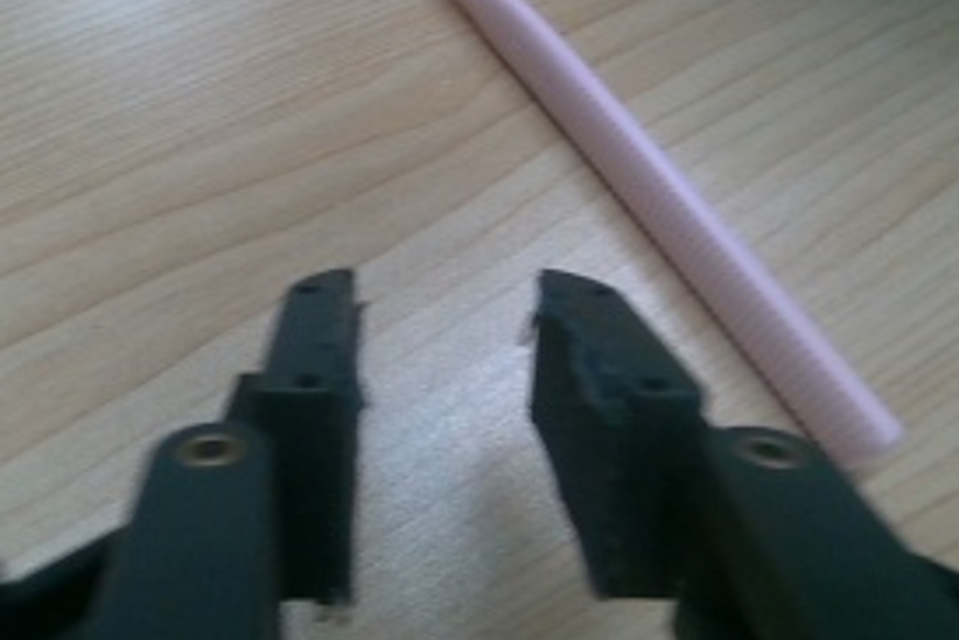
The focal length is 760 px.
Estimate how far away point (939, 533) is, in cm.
12.2
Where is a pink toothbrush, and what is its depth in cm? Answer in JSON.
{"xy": [838, 407], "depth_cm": 12.7}
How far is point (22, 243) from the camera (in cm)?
14.0
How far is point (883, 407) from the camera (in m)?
0.13
